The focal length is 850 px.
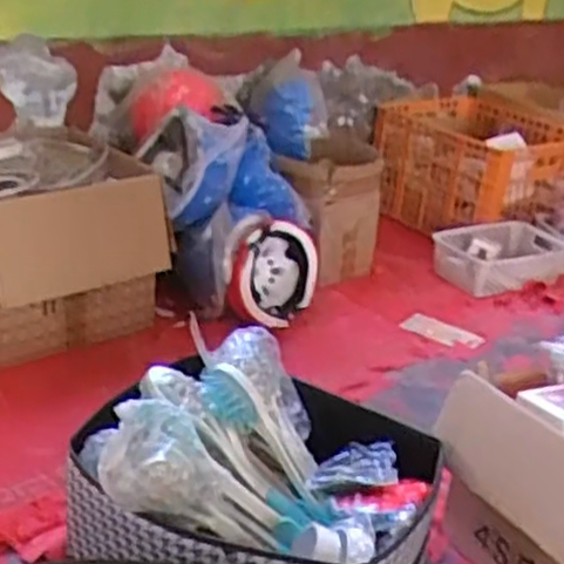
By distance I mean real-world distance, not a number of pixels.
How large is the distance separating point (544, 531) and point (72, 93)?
1203 mm

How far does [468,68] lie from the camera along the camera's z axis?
2720 millimetres

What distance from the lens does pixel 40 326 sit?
1465 millimetres

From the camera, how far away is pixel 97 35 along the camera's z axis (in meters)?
1.727

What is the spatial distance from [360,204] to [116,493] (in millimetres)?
1144

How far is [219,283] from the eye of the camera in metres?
1.636

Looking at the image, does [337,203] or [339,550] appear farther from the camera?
[337,203]

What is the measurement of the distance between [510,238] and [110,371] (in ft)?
3.415

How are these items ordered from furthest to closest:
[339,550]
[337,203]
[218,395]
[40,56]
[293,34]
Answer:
[293,34]
[337,203]
[40,56]
[218,395]
[339,550]

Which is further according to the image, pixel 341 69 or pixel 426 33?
pixel 426 33

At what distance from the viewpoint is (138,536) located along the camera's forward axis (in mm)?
919

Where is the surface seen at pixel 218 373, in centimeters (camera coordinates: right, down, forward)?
(-7.7, 11.2, 103.2)

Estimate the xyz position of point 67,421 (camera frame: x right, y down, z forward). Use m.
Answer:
(-0.384, 0.249, 1.493)

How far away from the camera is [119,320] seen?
5.257 ft

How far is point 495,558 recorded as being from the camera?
3.624 ft

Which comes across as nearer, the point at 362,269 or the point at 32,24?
the point at 32,24

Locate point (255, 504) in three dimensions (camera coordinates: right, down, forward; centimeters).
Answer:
(-3.1, 25.9, 97.4)

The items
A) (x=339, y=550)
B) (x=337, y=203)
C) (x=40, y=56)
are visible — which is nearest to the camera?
(x=339, y=550)

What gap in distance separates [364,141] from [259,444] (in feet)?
4.597

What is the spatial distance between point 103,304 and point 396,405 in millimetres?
564

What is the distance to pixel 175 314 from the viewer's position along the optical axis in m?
1.695

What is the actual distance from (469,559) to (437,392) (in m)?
0.440

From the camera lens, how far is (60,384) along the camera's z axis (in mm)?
1540
